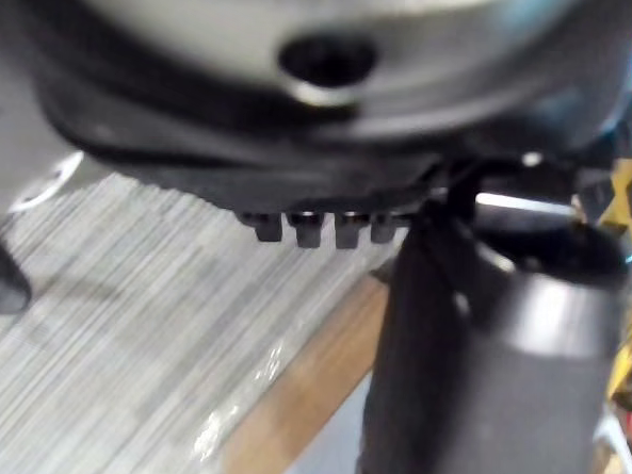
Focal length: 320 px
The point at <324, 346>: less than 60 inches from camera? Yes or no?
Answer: yes
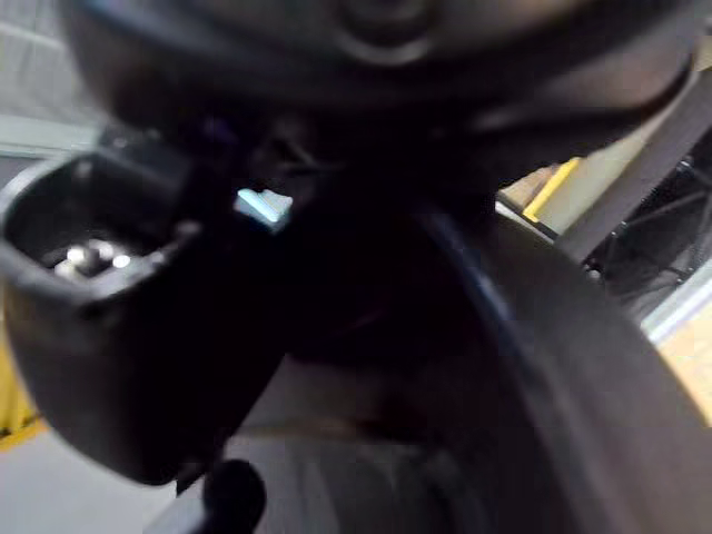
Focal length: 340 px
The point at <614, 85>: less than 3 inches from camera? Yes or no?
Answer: yes
